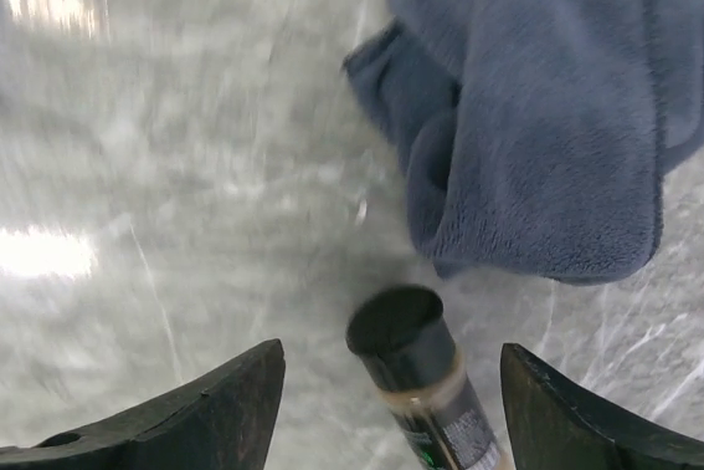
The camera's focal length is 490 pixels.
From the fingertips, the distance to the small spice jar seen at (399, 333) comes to 3 cm.
